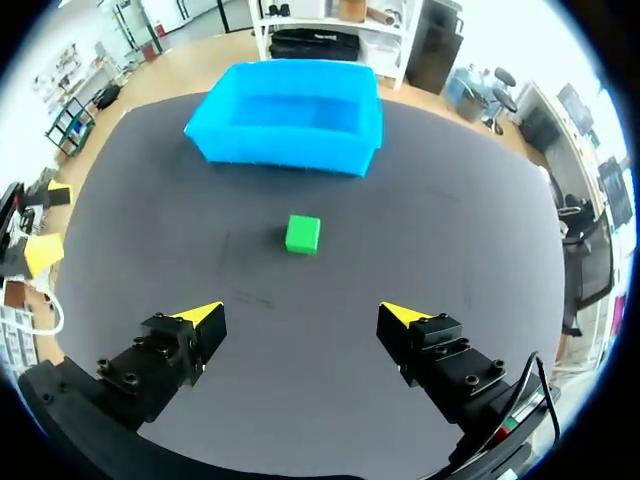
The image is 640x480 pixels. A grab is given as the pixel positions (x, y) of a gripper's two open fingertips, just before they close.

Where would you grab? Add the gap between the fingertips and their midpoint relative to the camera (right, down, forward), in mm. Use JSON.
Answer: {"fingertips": [[279, 234], [328, 241]], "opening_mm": 52, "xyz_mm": [-5, 5, 221]}

